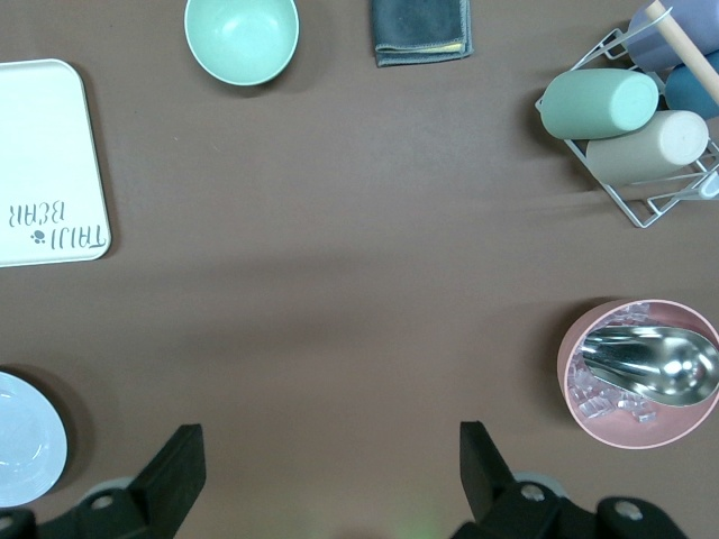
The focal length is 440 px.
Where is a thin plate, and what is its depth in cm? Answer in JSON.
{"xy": [53, 213], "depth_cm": 60.7}
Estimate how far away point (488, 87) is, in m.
0.560
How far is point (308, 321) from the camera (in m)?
0.625
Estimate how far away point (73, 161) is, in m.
0.592
